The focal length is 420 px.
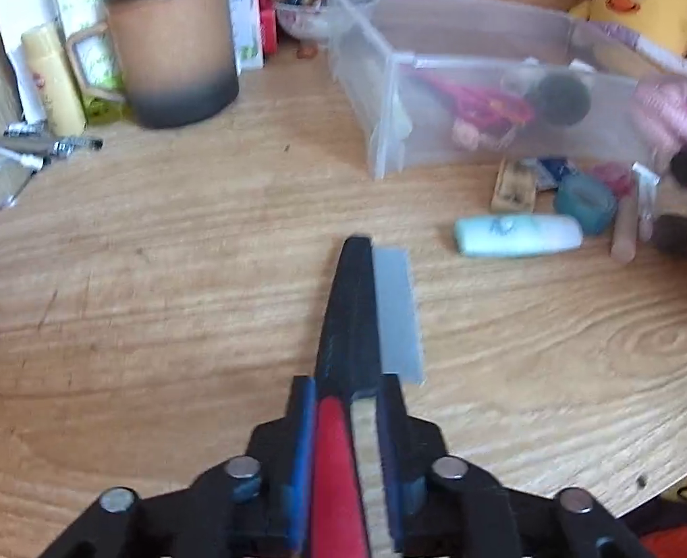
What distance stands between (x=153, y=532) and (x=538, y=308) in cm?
18.0

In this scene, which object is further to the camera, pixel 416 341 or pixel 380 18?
pixel 380 18

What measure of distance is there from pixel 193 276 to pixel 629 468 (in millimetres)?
217

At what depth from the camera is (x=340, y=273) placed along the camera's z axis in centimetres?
17.7

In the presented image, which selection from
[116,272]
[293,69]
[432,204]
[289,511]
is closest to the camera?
[289,511]

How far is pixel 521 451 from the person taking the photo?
14.0cm

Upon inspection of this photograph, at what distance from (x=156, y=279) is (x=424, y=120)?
0.535 feet

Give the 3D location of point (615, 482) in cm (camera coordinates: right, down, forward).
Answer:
(11.1, 8.3, 12.7)

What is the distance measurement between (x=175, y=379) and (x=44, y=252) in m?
0.130

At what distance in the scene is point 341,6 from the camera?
0.240 m

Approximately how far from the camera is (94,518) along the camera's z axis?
0.057 meters

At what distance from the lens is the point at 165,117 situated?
0.854ft

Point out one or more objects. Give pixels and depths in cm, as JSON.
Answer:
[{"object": "black comb", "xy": [355, 335], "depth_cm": 14.6}, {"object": "teal tape roll", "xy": [588, 196], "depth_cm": 21.6}, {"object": "pale blue tube", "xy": [517, 237], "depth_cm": 19.3}, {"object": "brown lidded mug", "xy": [173, 44], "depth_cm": 22.0}, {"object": "bin", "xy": [382, 119], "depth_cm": 20.5}, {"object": "small brown block", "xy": [513, 186], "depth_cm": 21.7}]

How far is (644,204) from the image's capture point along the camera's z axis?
0.217m

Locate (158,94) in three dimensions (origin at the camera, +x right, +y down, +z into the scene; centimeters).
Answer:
(-12.7, -12.7, 24.4)

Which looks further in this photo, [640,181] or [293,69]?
[293,69]

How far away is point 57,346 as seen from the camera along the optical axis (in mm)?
162

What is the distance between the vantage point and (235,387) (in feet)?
0.512
